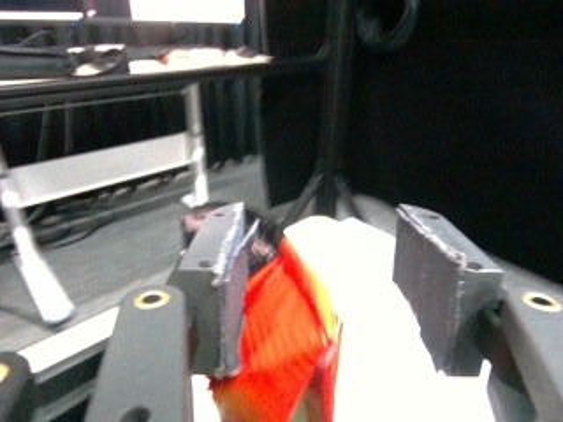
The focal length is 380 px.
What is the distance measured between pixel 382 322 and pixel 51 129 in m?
1.609

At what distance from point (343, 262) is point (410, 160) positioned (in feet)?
3.382

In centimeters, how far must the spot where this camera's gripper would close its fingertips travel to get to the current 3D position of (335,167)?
146.7

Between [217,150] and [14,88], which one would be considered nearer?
[14,88]

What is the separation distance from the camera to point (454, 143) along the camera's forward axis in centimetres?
122.9

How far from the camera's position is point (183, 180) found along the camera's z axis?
2.175m

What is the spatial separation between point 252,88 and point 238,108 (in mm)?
141

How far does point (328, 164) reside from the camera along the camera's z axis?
5.059ft

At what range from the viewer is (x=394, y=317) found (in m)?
0.379

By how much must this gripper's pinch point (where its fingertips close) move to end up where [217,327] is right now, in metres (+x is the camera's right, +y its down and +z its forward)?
(-0.024, 0.015, -0.038)

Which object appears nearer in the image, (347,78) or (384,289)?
(384,289)

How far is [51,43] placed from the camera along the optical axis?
53.87 inches

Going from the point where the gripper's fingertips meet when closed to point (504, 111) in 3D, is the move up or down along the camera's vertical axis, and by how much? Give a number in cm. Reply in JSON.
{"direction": "up", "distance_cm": 29.6}

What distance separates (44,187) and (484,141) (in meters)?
1.533

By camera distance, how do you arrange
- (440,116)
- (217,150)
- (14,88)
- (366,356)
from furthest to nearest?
(217,150), (440,116), (14,88), (366,356)

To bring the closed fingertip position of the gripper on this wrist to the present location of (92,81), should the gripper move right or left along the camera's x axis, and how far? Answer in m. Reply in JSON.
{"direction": "left", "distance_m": 0.456}

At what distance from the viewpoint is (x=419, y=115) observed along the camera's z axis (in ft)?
4.237

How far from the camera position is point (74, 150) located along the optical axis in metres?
1.631

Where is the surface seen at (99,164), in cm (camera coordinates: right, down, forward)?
(-72.6, -18.6, 153.4)

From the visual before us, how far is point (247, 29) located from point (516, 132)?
1331 millimetres

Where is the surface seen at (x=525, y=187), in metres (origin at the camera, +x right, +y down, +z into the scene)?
(0.719, -0.070, 1.106)

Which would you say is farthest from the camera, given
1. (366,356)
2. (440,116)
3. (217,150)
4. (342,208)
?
(217,150)

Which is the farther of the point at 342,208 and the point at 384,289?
the point at 342,208

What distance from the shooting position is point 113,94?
94.0 cm

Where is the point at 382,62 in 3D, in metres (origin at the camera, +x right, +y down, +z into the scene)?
(0.358, -0.525, 1.340)

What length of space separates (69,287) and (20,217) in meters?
0.299

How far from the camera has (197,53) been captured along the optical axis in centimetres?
129.0
